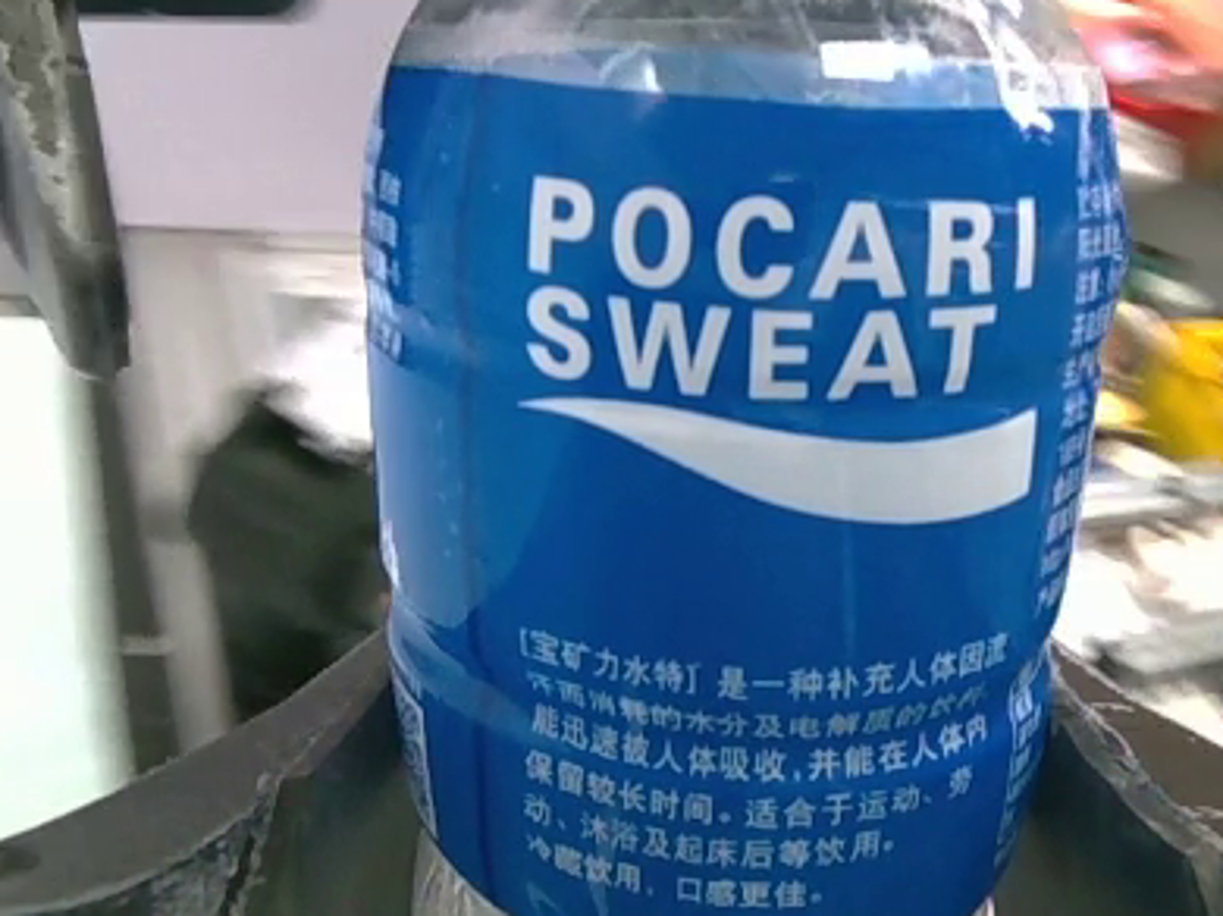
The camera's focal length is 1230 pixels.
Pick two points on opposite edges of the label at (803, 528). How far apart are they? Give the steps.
Actual span: about 5.7 cm
Endpoints: (385, 527), (1075, 530)
Apparent span = sqrt((1075 - 385)^2 + (530 - 527)^2) = 690 px
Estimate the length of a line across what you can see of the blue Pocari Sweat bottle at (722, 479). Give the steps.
Actual span: about 5.7 cm
Endpoints: (381, 479), (1080, 479)
Apparent span = 1080 - 381 = 699 px
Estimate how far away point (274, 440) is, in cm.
46.6
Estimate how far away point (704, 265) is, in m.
0.08
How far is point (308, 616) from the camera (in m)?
0.47
